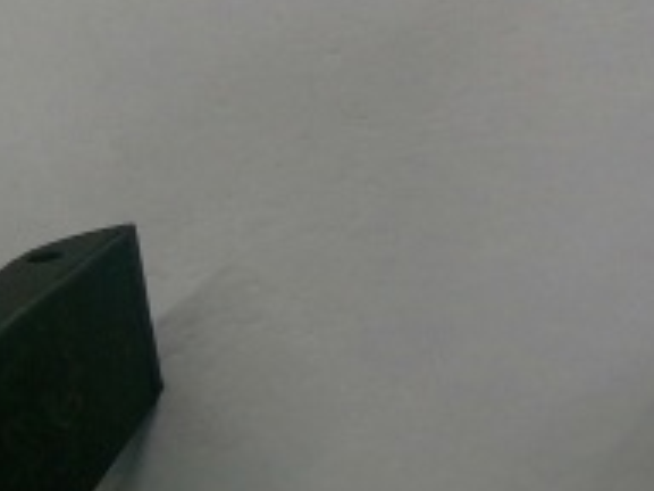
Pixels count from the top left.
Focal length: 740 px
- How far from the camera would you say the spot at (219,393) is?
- 0.101 metres
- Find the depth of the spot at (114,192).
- 0.117 metres
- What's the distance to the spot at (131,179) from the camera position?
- 0.117 metres
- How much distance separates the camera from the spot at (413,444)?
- 0.094 metres
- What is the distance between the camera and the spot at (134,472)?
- 0.098 metres
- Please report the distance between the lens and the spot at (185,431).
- 0.099 metres
